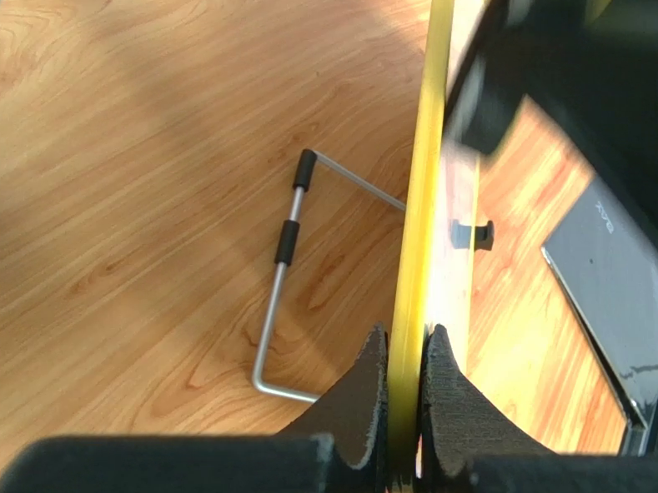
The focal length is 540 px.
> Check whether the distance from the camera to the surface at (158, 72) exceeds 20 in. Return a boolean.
false
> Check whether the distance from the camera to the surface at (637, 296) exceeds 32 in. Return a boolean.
false
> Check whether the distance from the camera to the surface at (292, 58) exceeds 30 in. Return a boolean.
false
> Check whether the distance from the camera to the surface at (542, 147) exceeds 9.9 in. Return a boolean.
true
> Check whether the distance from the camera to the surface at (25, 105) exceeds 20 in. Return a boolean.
false
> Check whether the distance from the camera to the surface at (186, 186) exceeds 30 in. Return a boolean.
false
